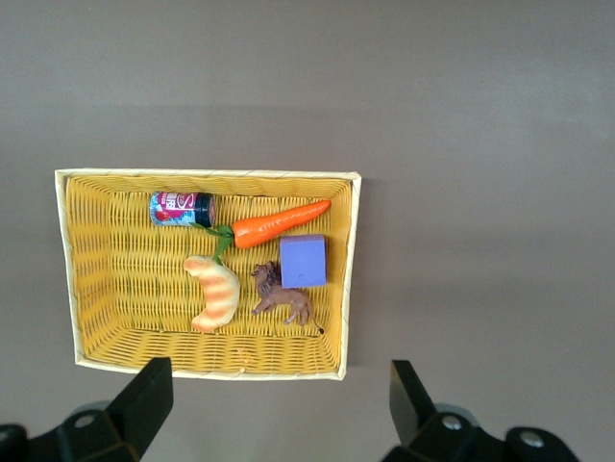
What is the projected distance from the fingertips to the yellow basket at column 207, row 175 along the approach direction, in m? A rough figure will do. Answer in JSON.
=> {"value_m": 0.32}
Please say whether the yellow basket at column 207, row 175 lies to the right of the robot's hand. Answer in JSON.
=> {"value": false}
